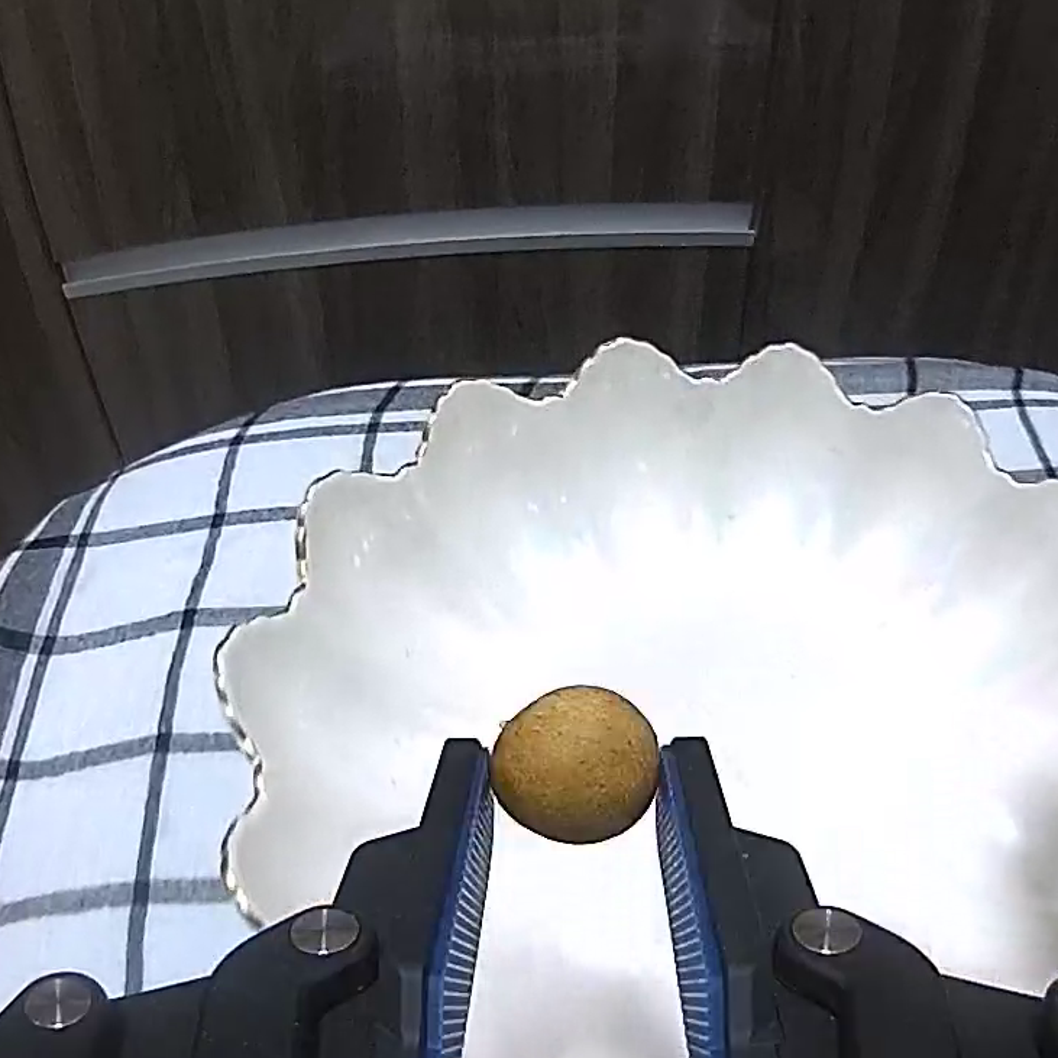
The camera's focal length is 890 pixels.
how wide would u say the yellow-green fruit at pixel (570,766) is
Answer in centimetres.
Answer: 2.1
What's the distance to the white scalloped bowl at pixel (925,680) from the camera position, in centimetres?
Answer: 28.5
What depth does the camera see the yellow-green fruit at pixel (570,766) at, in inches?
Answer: 4.3
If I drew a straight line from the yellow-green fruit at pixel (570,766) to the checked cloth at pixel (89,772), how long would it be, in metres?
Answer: 0.223
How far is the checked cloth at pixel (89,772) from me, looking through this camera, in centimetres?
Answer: 25.7
